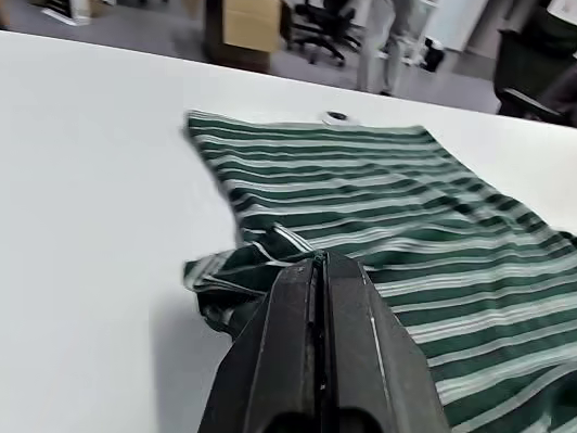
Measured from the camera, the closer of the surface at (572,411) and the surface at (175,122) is the surface at (572,411).
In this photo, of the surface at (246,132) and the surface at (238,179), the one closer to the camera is the surface at (238,179).
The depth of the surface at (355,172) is 0.35 m.
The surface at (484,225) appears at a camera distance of 0.32 m.
